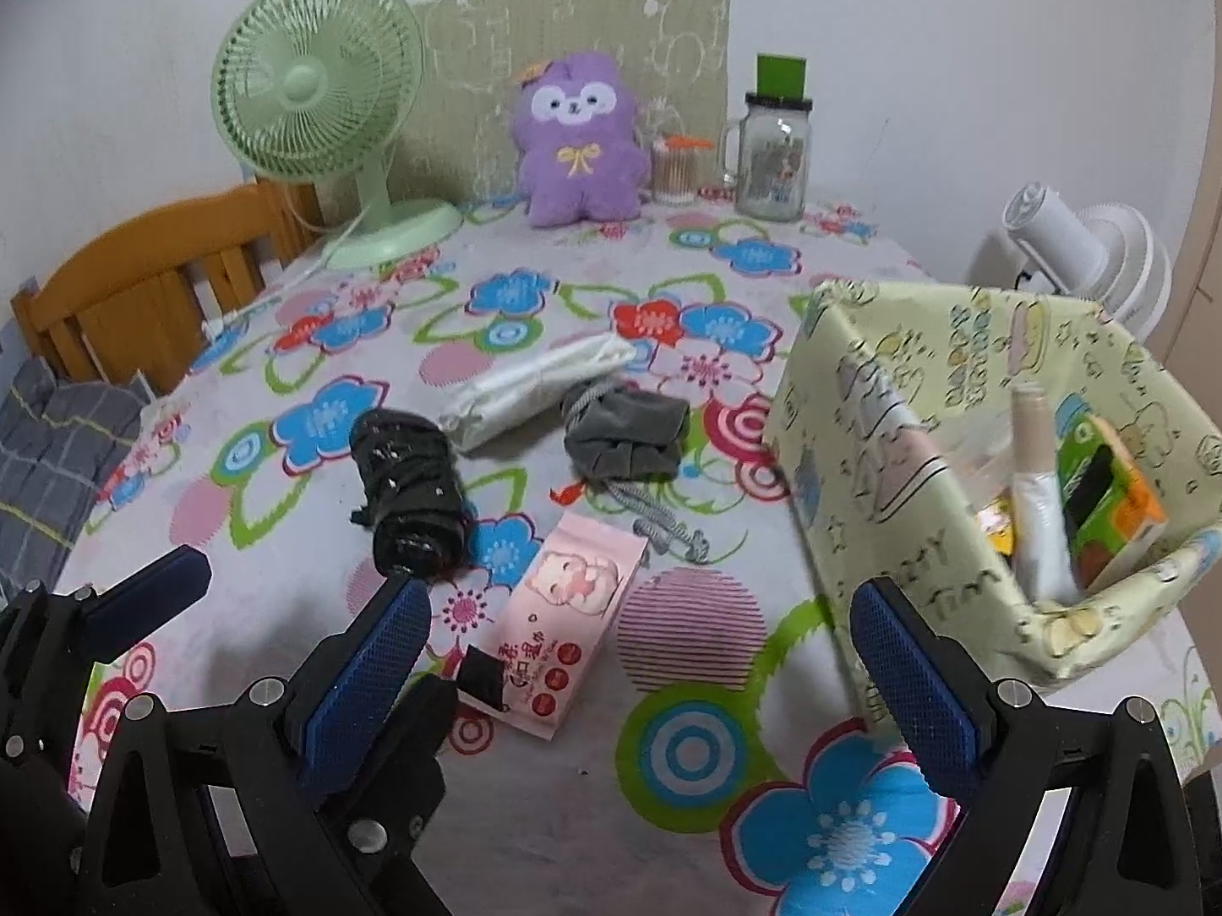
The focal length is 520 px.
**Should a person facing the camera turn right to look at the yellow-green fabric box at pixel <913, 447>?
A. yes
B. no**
B.

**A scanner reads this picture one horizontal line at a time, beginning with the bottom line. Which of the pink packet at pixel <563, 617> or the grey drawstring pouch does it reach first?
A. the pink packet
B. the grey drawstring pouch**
A.

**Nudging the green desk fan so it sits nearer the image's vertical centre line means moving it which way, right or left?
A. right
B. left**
A.

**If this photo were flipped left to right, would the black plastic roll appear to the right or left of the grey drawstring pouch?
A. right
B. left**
A.

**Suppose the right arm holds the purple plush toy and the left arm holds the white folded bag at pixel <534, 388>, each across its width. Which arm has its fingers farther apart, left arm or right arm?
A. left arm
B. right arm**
B.

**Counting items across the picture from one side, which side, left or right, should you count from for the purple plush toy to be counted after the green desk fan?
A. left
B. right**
A.

